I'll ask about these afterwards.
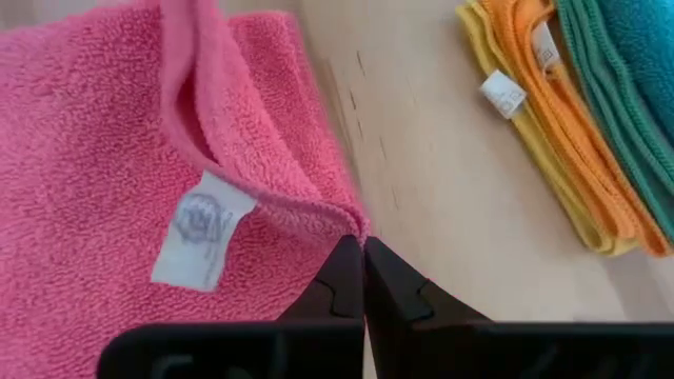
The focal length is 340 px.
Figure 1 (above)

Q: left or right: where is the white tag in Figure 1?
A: left
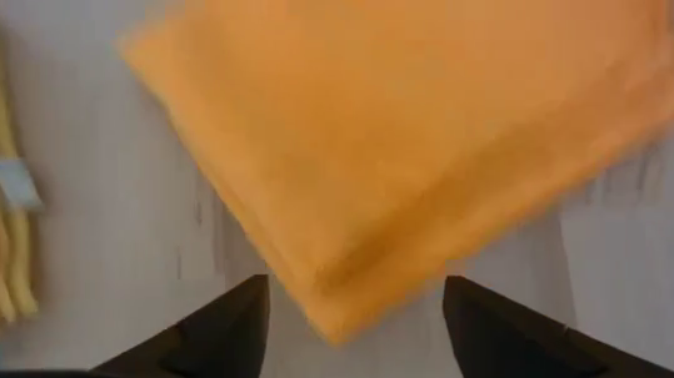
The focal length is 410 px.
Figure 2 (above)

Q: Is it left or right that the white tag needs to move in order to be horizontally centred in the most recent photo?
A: right
